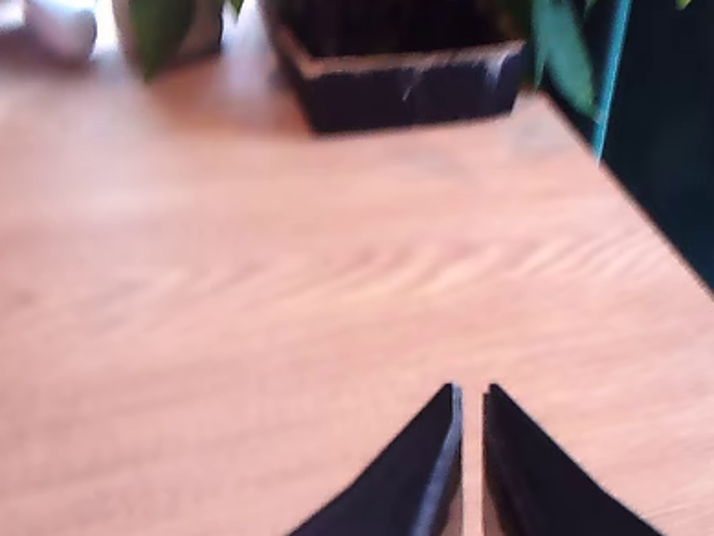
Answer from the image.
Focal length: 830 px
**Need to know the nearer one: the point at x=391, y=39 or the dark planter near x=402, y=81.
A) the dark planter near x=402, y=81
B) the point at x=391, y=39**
A

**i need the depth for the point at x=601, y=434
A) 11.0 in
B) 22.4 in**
A

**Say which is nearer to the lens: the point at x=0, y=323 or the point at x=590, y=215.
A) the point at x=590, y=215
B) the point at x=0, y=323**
B

